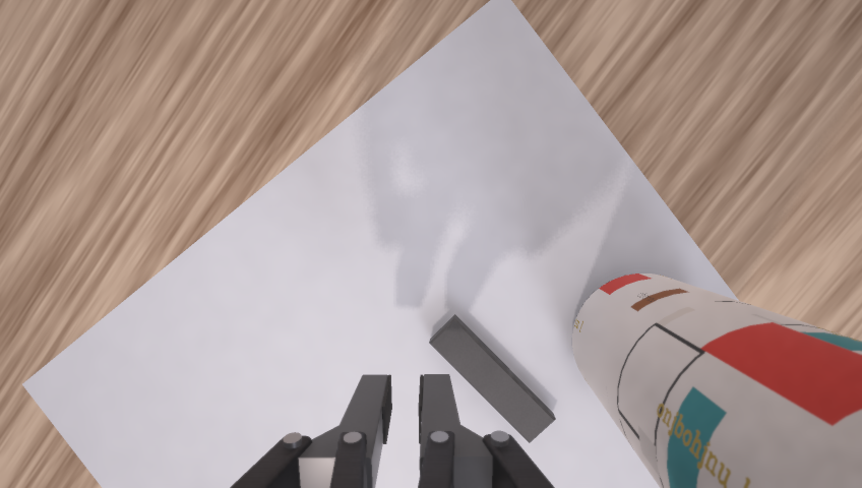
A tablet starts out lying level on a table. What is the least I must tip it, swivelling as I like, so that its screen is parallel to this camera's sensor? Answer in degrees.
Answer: 6°.
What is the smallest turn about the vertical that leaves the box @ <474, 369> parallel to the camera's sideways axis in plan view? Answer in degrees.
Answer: 45°.
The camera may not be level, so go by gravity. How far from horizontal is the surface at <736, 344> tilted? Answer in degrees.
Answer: 90°.
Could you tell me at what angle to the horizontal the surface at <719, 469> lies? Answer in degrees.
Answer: 90°.
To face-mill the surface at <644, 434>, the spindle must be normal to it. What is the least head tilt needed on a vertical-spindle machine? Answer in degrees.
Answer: 90°.
